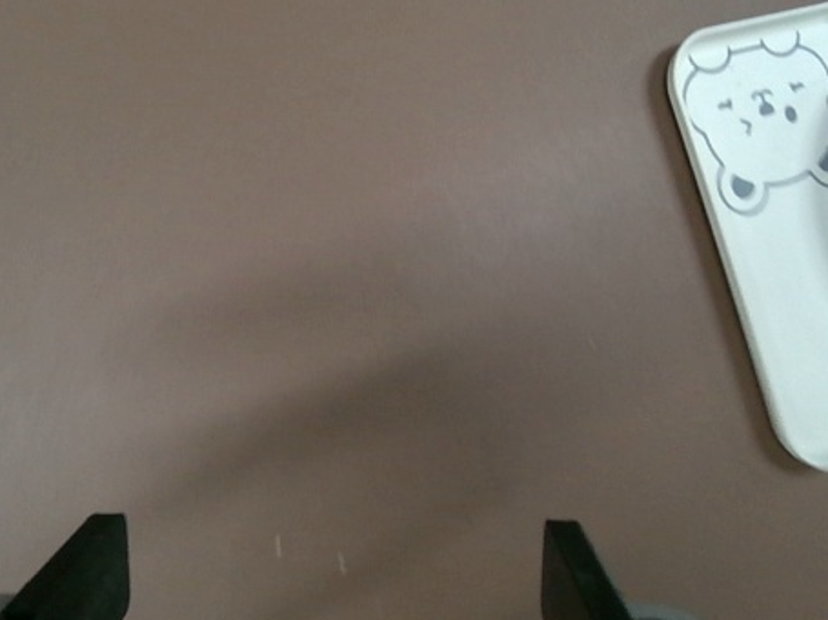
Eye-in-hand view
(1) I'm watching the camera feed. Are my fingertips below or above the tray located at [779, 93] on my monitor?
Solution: below
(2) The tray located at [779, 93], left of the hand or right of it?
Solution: right
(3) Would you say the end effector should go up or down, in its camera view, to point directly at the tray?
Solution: up
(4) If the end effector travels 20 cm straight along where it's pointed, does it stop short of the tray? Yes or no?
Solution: yes
